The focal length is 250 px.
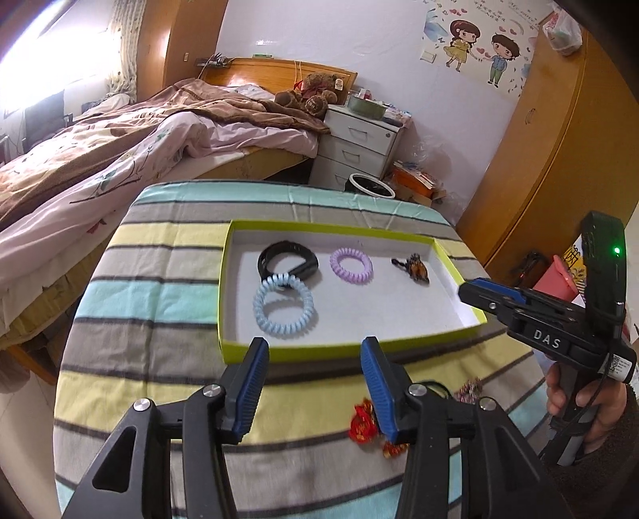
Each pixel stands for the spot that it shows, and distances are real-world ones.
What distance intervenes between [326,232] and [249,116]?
0.892 m

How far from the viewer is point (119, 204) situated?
43.3 centimetres

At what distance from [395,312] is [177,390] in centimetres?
22.3

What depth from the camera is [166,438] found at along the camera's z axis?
2.38 inches

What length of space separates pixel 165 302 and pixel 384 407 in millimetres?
204

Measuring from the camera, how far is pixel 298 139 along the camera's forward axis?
100.6 cm

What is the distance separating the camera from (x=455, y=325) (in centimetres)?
26.4

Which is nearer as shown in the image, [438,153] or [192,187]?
[192,187]

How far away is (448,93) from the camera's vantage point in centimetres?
107.3

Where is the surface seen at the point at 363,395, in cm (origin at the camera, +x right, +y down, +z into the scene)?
(3.8, 9.6, 18.5)

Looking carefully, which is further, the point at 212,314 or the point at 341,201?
the point at 341,201

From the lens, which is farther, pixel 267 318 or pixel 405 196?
pixel 405 196

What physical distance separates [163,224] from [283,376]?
24.0cm

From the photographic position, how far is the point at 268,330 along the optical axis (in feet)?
0.669

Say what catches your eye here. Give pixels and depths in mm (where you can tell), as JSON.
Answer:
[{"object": "tray", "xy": [234, 352], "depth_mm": 163}, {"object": "purple coil tie", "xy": [350, 264]}, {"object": "butterfly clip", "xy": [415, 270], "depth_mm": 293}, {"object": "black band", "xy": [266, 256]}, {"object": "striped cloth", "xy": [160, 256], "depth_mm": 230}]

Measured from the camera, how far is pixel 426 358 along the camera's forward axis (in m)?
0.224

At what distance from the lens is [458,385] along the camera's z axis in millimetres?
208

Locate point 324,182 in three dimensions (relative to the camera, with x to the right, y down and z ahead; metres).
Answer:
(0.046, -0.567, 1.356)
